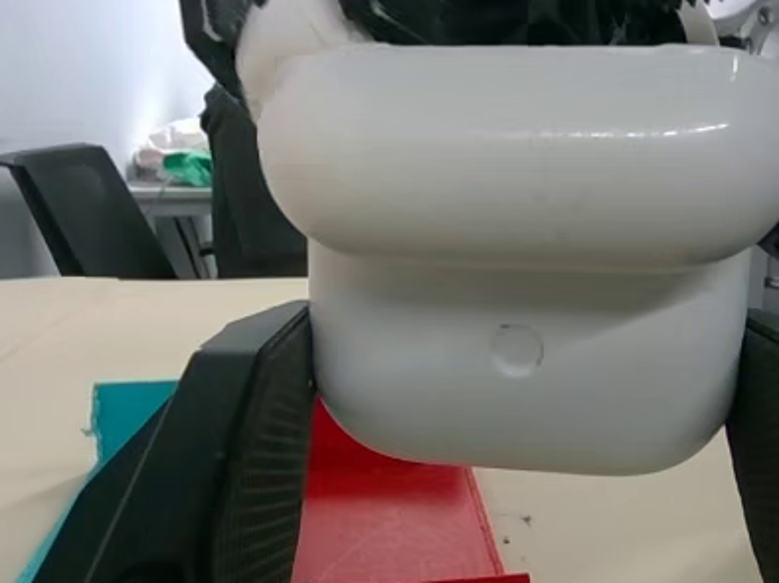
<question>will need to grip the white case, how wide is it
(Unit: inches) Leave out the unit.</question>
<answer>2.0</answer>
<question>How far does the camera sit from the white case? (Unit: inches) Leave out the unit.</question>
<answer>3.0</answer>
